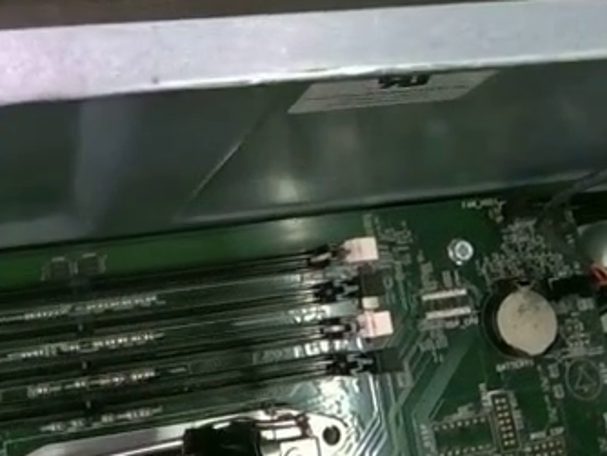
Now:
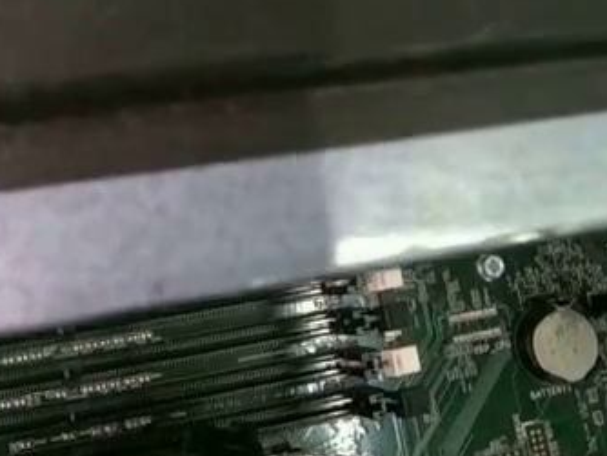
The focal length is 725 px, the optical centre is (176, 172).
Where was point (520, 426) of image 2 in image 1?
[486, 394]
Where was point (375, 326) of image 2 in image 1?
[353, 295]
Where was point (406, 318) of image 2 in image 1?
[382, 288]
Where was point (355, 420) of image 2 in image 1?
[336, 380]
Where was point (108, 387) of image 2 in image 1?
[116, 343]
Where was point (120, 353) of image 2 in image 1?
[128, 312]
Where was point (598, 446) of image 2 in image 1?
[558, 416]
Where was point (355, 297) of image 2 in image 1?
[336, 269]
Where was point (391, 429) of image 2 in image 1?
[368, 391]
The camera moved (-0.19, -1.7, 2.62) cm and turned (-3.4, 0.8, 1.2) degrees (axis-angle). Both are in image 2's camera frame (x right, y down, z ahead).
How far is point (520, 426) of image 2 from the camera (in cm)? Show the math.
In image 1: (486, 394)
Lens distortion: small
Without the rotation = (486, 394) rotated by (3.4, -0.8, -1.2) degrees = (473, 340)
Shift in y = 340 - 426 = -86 px
Pixels from centre = 340 - 172 = 168 px
Depth = (focal length · move down - pixels from centre · move ahead) / shift = (725 · (-1.7) - 168 · 2.62) / (-86) = (-1232.5 - 440.16) / (-86) = -1672.66 / (-86) = 19.4 cm
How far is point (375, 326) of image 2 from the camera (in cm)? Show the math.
In image 1: (353, 295)
Lens distortion: small
Without the rotation = (353, 295) rotated by (3.4, -0.8, -1.2) degrees = (343, 247)
Shift in y = 247 - 326 = -79 px
Pixels from centre = 247 - 172 = 75 px
Depth = (focal length · move down - pixels from centre · move ahead) / shift = (725 · (-1.7) - 75 · 2.62) / (-79) = (-1232.5 - 196.5) / (-79) = -1429 / (-79) = 18.1 cm
